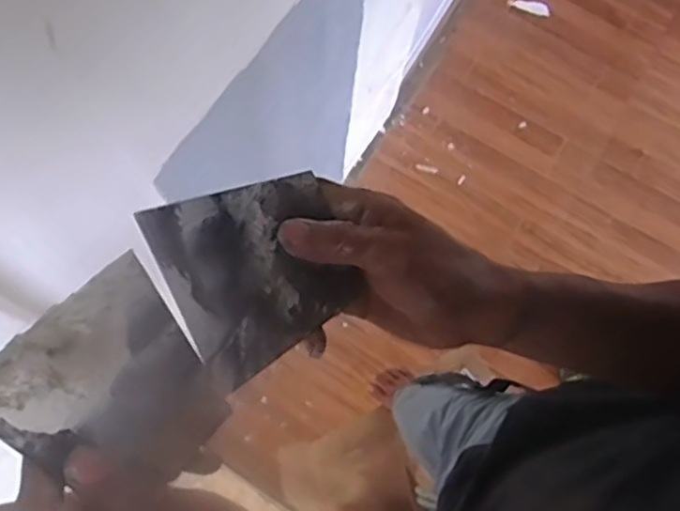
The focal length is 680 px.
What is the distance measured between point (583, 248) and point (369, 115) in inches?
30.52

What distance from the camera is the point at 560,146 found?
2.12 m

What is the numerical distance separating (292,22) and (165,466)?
883 mm

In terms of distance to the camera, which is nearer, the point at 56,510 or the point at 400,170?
the point at 56,510

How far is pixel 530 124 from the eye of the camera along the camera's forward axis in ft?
7.04

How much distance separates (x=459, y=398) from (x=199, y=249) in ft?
1.69

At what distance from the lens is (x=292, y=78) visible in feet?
3.81

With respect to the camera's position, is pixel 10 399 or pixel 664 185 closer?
pixel 10 399

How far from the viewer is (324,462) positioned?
1.43 m

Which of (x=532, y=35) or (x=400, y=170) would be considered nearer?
(x=400, y=170)

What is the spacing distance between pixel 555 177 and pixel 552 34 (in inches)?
20.09

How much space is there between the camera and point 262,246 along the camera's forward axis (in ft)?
1.18

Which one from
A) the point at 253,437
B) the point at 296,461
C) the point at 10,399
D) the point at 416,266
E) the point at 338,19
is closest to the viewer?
the point at 10,399

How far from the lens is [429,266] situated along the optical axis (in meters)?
0.35

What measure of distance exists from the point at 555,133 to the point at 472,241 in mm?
466

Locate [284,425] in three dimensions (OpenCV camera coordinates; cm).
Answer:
(-14.9, 45.8, 182.3)

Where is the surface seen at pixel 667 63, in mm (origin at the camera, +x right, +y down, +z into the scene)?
(1095, -642, 2265)

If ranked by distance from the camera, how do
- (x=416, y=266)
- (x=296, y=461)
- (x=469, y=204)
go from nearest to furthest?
(x=416, y=266), (x=296, y=461), (x=469, y=204)

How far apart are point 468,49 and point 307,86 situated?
116.0 cm

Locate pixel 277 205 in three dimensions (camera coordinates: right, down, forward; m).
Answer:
(-0.034, -0.027, 0.366)

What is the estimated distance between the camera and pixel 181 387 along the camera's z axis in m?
0.34

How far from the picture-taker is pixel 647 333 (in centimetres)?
38.3

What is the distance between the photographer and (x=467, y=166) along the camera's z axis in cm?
208.7
